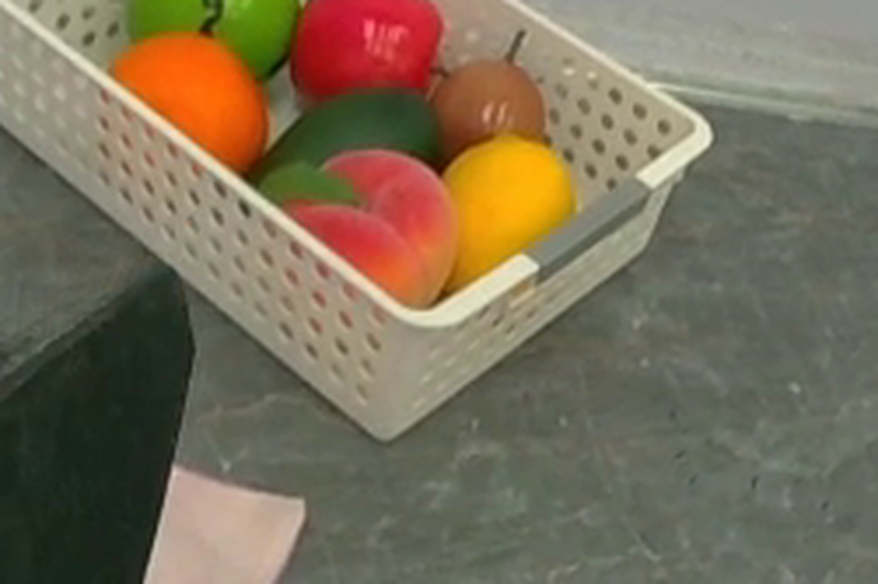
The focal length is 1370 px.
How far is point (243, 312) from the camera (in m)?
0.577
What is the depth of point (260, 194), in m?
0.571
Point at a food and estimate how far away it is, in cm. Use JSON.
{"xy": [372, 29], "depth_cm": 67.0}
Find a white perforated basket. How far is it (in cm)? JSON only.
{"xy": [379, 358], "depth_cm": 52.4}
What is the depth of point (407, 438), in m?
0.561
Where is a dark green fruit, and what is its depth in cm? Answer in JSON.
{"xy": [379, 117], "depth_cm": 62.8}
